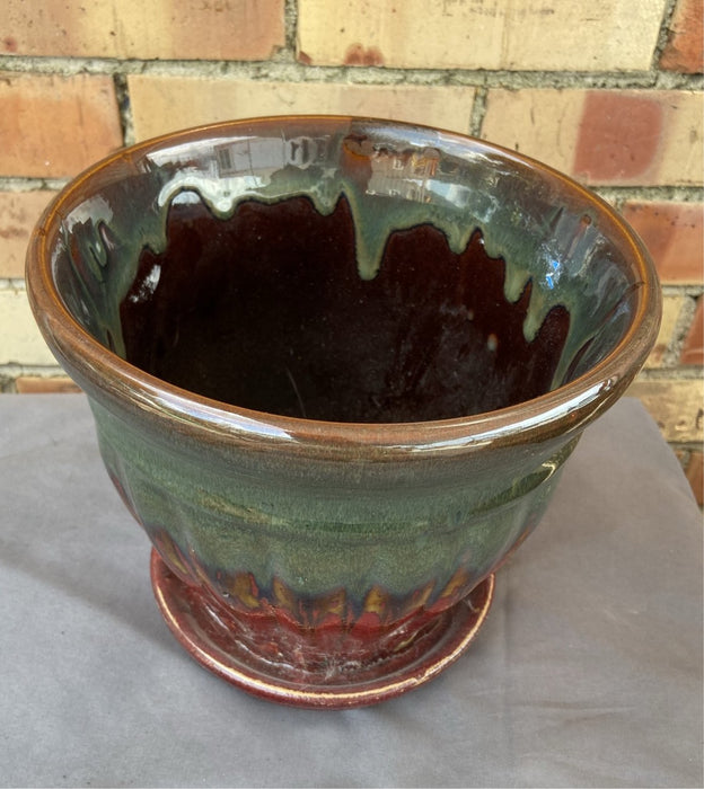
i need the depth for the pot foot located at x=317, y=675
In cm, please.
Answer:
66 centimetres
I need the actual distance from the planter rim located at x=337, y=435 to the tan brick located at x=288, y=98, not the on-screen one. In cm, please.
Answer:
35 centimetres
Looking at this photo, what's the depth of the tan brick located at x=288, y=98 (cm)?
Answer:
79 centimetres
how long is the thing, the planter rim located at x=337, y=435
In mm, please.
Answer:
245 millimetres
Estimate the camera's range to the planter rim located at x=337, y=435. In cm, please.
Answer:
50 centimetres
